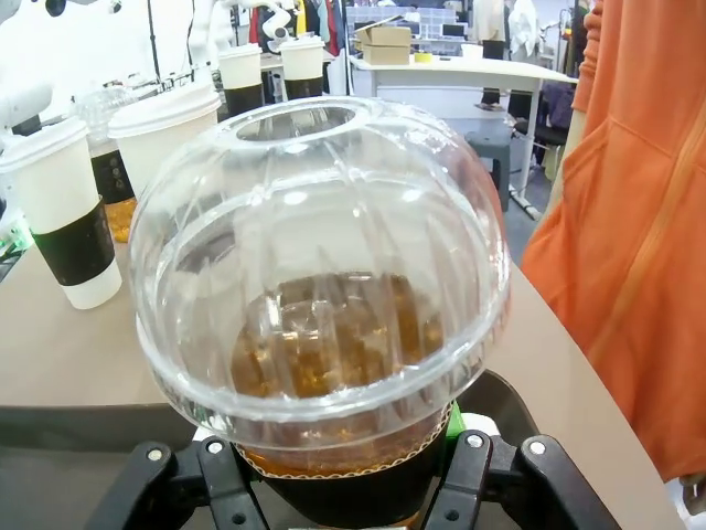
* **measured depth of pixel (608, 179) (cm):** 28.6
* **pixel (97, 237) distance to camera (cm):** 30.2
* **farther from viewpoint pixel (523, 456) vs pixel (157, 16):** pixel (157, 16)
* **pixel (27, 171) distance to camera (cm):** 22.6
